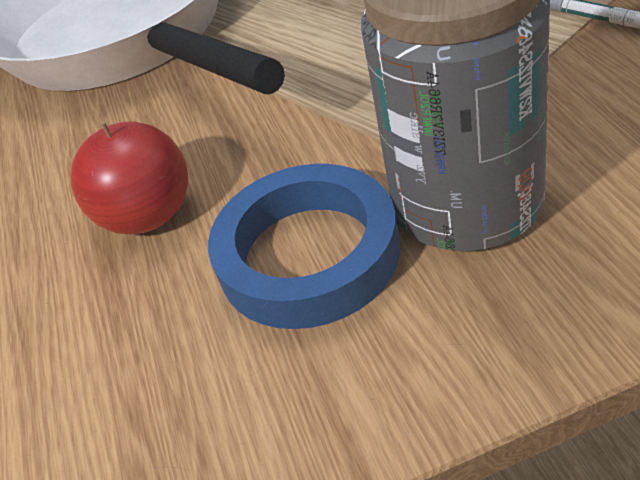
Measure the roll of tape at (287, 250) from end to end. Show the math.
Actual size: about 10.3 cm
Edge pixels: (214, 269), (396, 223)
Size in pixels = sqrt((396 - 214)^2 + (269 - 223)^2) = 188 px
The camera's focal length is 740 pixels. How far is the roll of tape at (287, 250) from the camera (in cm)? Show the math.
Distance = focal length * actual size / size in pixels = 740 * 10.3 / 188 = 40.5 cm
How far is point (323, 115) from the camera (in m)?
0.526
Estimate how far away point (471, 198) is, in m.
0.377
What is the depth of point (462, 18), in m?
0.310
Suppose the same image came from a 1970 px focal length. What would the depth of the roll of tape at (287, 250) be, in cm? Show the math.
Distance = focal length * actual size / size in pixels = 1970 * 10.3 / 188 = 107.9 cm
